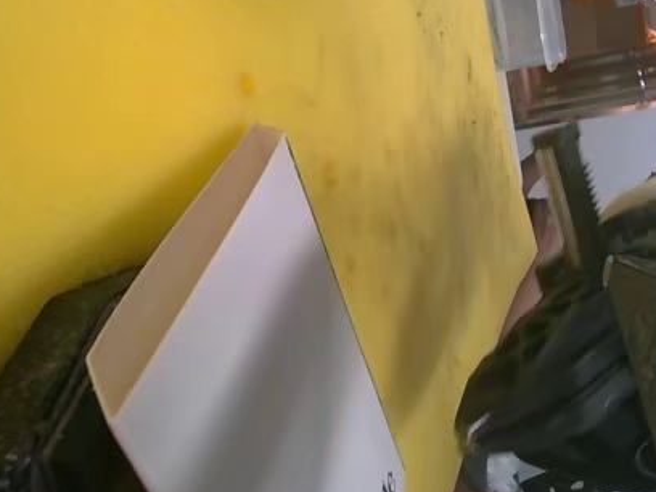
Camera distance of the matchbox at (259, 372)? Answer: 8.4 cm
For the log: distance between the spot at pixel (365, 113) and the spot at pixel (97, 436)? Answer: 13.5 cm
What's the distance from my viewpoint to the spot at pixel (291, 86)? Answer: 13.6 cm
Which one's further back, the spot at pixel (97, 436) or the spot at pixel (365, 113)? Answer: the spot at pixel (365, 113)
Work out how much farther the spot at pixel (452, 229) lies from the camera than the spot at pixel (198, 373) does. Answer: 19.1 cm
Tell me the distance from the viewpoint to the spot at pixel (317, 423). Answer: 10.5 cm
